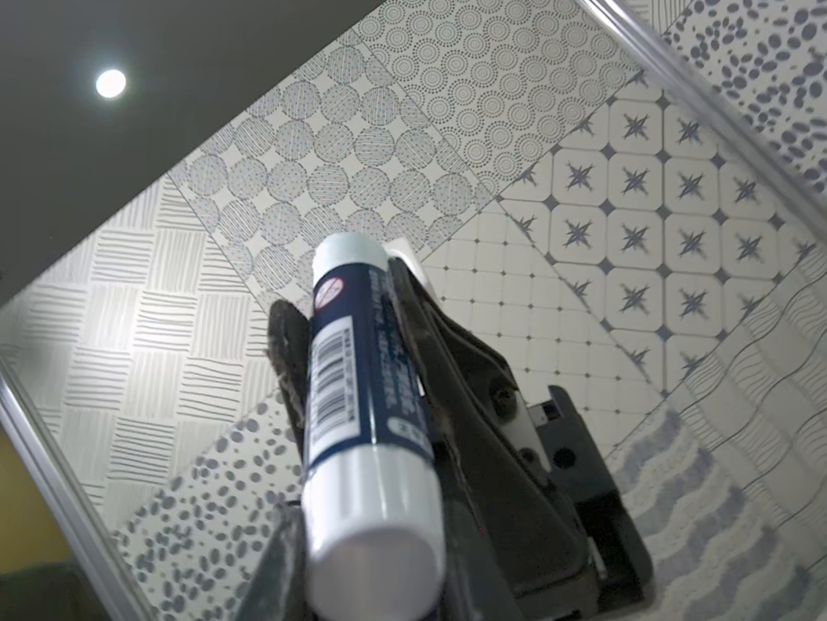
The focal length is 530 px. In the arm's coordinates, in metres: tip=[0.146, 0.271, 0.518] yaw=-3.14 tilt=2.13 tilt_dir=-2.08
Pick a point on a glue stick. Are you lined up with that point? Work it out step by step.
Glue stick: at (370, 425)
Going straight down, the gripper lands at: (369, 535)
Offset right in the picture ≈ 0.011 m
Offset up in the picture ≈ -0.010 m (measured parallel to the ground, though from here the point appears above the landing spot)
Picture right, in the arm's axes = (cos(yaw), sin(yaw)) = (cos(-3.14), sin(-3.14)) = (-1.000, -0.002)
Picture up, in the arm's axes = (-sin(yaw), cos(yaw)) = (0.002, -1.000)
Move = offset right × picture right + offset up × picture up = 0.011 × (-1.000, -0.002) + (-0.010) × (0.002, -1.000) = (-0.011, 0.010) m
New position = tip + move = (0.146, 0.271) + (-0.011, 0.010) = (0.135, 0.281) m
Distance to move = √((-0.011)² + 0.010²) = 0.015 m
Lined up (within 0.02 m)? 0.015 < 0.02, so yes
